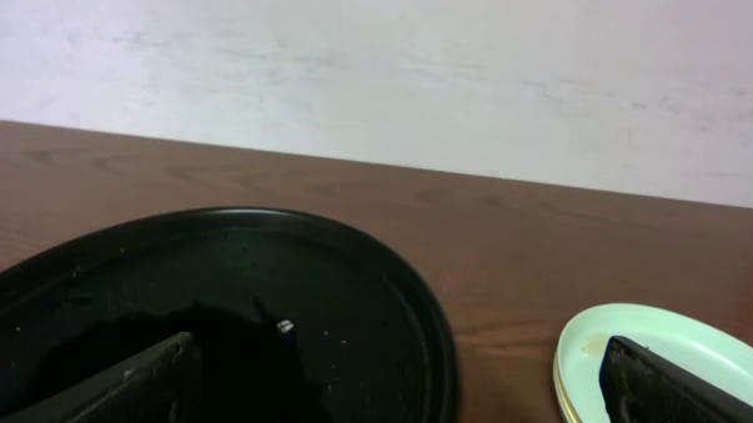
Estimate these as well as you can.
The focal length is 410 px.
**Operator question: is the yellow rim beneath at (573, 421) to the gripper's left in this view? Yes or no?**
no

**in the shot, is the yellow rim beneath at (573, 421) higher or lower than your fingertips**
In the shot, the yellow rim beneath at (573, 421) appears lower than the fingertips.

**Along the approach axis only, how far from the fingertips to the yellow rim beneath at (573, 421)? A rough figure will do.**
That'd be 11 centimetres.

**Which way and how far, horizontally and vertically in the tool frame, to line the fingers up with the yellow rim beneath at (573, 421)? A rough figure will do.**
Move 12 centimetres to the right and 16 centimetres down.

